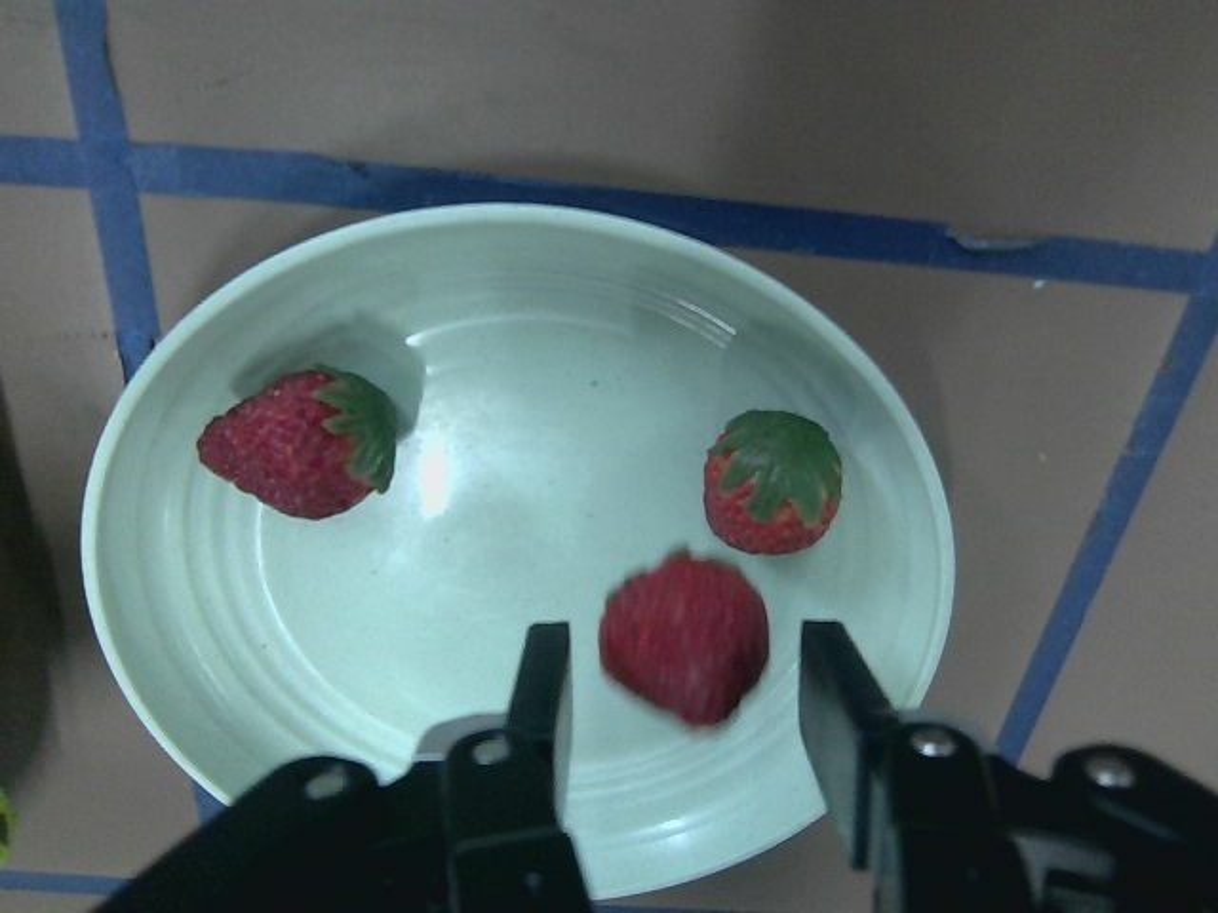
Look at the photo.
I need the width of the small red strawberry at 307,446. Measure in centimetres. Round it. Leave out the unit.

3

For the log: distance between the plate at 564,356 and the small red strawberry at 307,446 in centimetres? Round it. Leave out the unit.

6

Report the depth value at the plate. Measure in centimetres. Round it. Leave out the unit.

19

